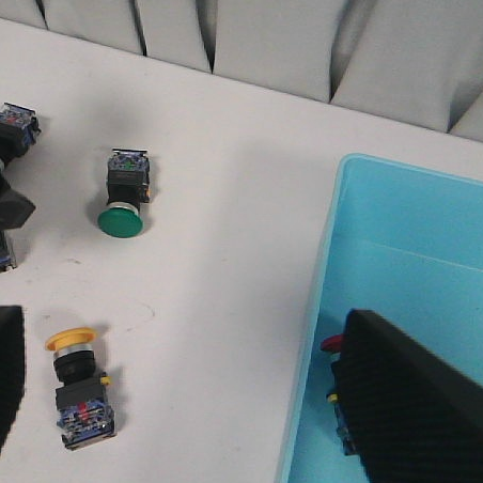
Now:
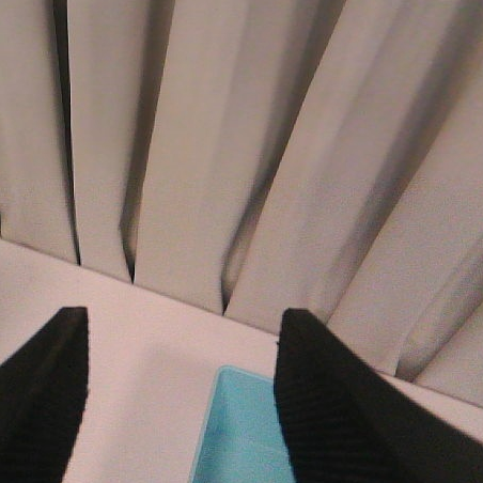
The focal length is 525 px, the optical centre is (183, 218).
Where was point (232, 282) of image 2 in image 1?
[345, 57]
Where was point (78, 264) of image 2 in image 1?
[144, 55]
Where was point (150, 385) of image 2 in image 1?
[246, 189]
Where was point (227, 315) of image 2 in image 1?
[335, 102]
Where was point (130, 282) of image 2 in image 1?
[210, 72]
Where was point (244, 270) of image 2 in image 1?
[365, 35]
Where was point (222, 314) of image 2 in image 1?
[329, 102]
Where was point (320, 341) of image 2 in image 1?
on the gripper
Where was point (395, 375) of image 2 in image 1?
out of view
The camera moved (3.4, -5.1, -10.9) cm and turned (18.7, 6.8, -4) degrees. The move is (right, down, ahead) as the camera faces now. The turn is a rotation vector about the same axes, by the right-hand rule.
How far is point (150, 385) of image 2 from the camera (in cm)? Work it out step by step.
Same point in image 1: (246, 189)
Lens distortion: small
Without the rotation = (246, 189) rotated by (-18.7, -6.8, 4) degrees = (180, 366)
Parallax in x = 180 - 150 = 30 px
Pixels from centre = 180 - 183 = -3 px
Depth = (focal length * move right - pixels from centre * move ahead) / parallax = (525 * 3.4 - (-3) * (-10.9)) / 30 = (1785 - 32.7) / 30 = 1752.3 / 30 = 58.4 cm
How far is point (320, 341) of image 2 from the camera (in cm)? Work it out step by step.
Same point in image 1: it moves with the camera, so can't triangulate
Estimated depth ≈ 10.2 cm
